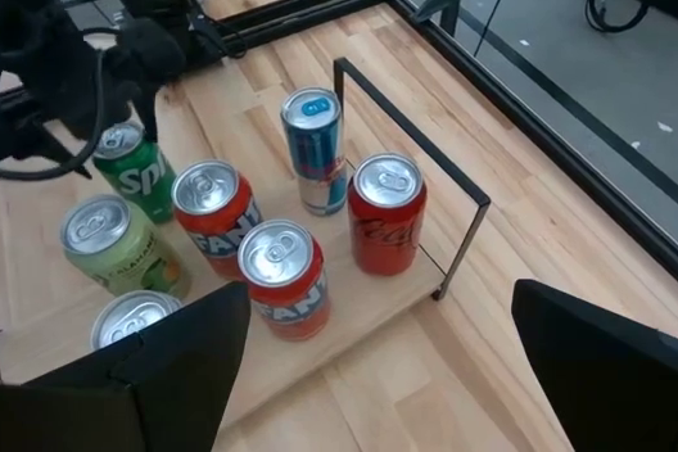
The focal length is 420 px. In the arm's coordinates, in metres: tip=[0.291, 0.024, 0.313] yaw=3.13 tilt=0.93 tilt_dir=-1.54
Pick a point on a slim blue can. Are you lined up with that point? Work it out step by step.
Slim blue can: pixel (312, 109)
Going straight down, the gripper lands at: (378, 432)
Gap right in the picture ≈ -0.051 m
Gap up in the picture ≈ 0.234 m
Picture right, in the arm's axes = (cos(yaw), sin(yaw)) = (cos(3.13), sin(3.13)) = (-1.000, 0.012)
Picture up, in the arm's axes = (-sin(yaw), cos(yaw)) = (-0.012, -1.000)
Move = gap right × picture right + gap up × picture up = -0.051 × (-1.000, 0.012) + 0.234 × (-0.012, -1.000) = (0.048, -0.235) m
New position = tip + move = (0.291, 0.024) + (0.048, -0.235) = (0.339, -0.211) m
Length of the move = √(0.048² + (-0.235)²) = 0.240 m
Lined up (within 0.02 m)? 0.240 ≥ 0.02, so no
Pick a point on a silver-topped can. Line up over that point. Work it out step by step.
Silver-topped can: pixel (140, 308)
Going straight down, the gripper lands at: (378, 432)
Gap right in the picture ≈ -0.163 m
Gap up in the picture ≈ 0.059 m
Picture right, in the arm's axes = (cos(yaw), sin(yaw)) = (cos(3.13), sin(3.13)) = (-1.000, 0.012)
Picture up, in the arm's axes = (-sin(yaw), cos(yaw)) = (-0.012, -1.000)
Move = gap right × picture right + gap up × picture up = -0.163 × (-1.000, 0.012) + 0.059 × (-0.012, -1.000) = (0.162, -0.061) m
New position = tip + move = (0.291, 0.024) + (0.162, -0.061) = (0.453, -0.037) m
Length of the move = √(0.162² + (-0.061)²) = 0.173 m
Already lined up (within 0.02 m)? 0.173 ≥ 0.02, so no
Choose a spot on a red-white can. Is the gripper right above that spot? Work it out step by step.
Red-white can: pixel (280, 252)
Going straight down, the gripper lands at: (378, 432)
Gap right in the picture ≈ -0.069 m
Gap up in the picture ≈ 0.101 m
Picture right, in the arm's axes = (cos(yaw), sin(yaw)) = (cos(3.13), sin(3.13)) = (-1.000, 0.012)
Picture up, in the arm's axes = (-sin(yaw), cos(yaw)) = (-0.012, -1.000)
Move = gap right × picture right + gap up × picture up = -0.069 × (-1.000, 0.012) + 0.101 × (-0.012, -1.000) = (0.068, -0.102) m
New position = tip + move = (0.291, 0.024) + (0.068, -0.102) = (0.359, -0.078) m
Length of the move = √(0.068² + (-0.102)²) = 0.123 m
Lined up (within 0.02 m)? 0.123 ≥ 0.02, so no
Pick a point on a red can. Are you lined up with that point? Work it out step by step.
Red can: pixel (385, 186)
Going straight down, the gripper lands at: (378, 432)
Gap right in the picture ≈ 0.009 m
Gap up in the picture ≈ 0.158 m
Picture right, in the arm's axes = (cos(yaw), sin(yaw)) = (cos(3.13), sin(3.13)) = (-1.000, 0.012)
Picture up, in the arm's axes = (-sin(yaw), cos(yaw)) = (-0.012, -1.000)
Move = gap right × picture right + gap up × picture up = 0.009 × (-1.000, 0.012) + 0.158 × (-0.012, -1.000) = (-0.011, -0.158) m
New position = tip + move = (0.291, 0.024) + (-0.011, -0.158) = (0.280, -0.134) m
Length of the move = √((-0.011)² + (-0.158)²) = 0.158 m
Lined up (within 0.02 m)? 0.158 ≥ 0.02, so no
